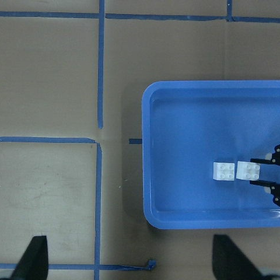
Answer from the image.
Query: What about the tray at pixel column 185, row 193, within 20 centimetres of the jaw tips?
Result: No
